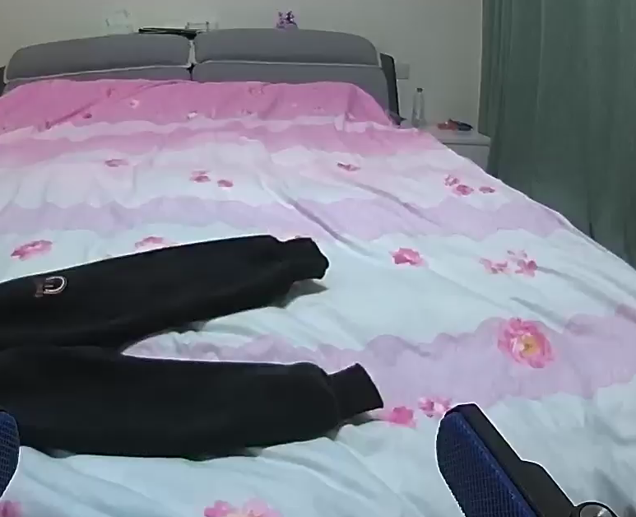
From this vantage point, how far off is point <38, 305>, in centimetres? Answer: 55.0 cm
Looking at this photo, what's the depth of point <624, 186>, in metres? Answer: 1.676 m
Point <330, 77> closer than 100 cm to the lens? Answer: nope
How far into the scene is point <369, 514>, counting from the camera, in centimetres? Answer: 38.0 cm
